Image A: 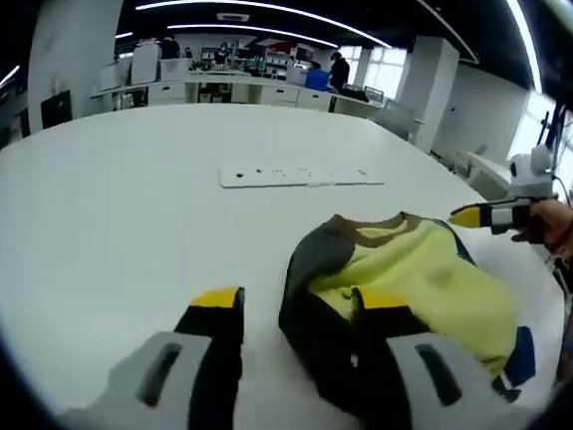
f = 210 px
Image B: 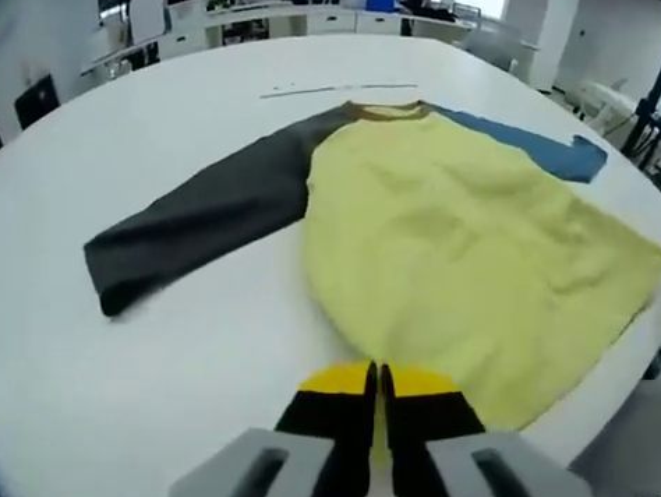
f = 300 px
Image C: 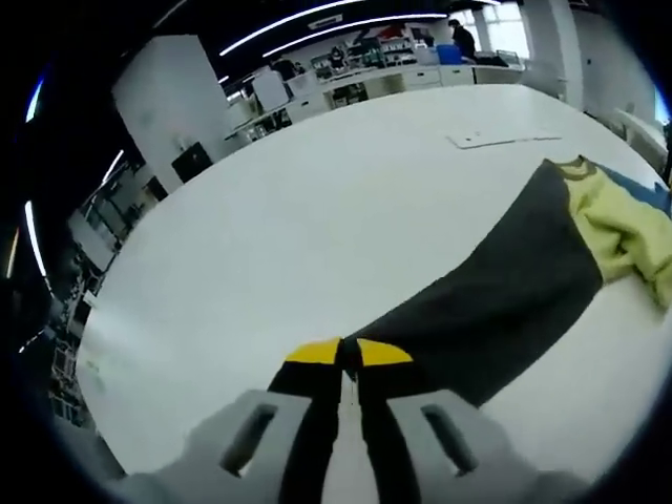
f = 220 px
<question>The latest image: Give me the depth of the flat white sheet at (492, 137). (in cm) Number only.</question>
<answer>31.1</answer>
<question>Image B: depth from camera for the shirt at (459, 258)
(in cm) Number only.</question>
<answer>21.4</answer>
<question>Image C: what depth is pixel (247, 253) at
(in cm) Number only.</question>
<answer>29.5</answer>
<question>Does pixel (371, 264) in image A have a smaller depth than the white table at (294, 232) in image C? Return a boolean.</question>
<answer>True</answer>
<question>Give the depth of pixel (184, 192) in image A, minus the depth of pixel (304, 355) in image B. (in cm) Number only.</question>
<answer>8.1</answer>
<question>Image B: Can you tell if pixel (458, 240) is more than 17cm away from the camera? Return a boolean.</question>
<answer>True</answer>
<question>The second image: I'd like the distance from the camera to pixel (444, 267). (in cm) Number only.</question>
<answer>20.7</answer>
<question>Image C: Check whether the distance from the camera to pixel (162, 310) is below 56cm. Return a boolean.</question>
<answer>True</answer>
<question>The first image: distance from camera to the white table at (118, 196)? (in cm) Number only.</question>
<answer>22.2</answer>
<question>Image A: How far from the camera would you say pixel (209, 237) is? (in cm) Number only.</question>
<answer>20.5</answer>
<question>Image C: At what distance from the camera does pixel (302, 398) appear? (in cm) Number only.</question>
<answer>6.3</answer>
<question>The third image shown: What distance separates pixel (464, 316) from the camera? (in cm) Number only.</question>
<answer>14.3</answer>
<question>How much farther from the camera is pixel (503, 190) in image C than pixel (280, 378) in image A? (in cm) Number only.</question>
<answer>10.7</answer>
